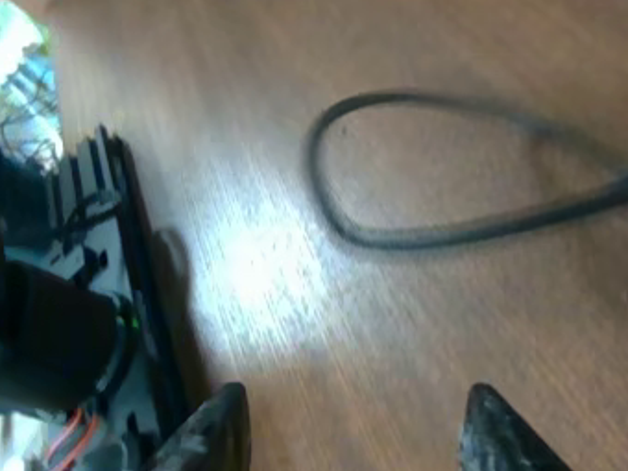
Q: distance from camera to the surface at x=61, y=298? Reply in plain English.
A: The depth of the surface at x=61, y=298 is 292 mm.
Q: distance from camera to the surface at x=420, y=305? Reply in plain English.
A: The depth of the surface at x=420, y=305 is 261 mm.
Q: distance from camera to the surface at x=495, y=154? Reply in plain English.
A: The depth of the surface at x=495, y=154 is 271 mm.
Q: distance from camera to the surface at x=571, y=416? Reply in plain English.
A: The depth of the surface at x=571, y=416 is 207 mm.
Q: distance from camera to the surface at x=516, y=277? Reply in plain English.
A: The depth of the surface at x=516, y=277 is 240 mm.
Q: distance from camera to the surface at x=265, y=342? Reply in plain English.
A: The depth of the surface at x=265, y=342 is 304 mm.
